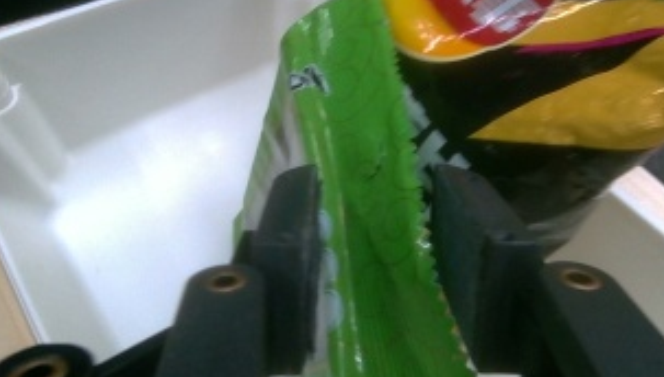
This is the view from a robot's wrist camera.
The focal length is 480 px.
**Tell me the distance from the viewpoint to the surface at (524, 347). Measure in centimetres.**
roughly 7 cm

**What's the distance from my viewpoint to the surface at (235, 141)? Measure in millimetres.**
roughly 282 mm

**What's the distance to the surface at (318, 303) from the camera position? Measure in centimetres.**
roughly 9 cm

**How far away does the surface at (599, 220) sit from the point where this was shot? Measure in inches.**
roughly 8 in

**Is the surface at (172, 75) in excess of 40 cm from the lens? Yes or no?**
no

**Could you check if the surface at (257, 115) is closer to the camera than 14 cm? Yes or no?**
no

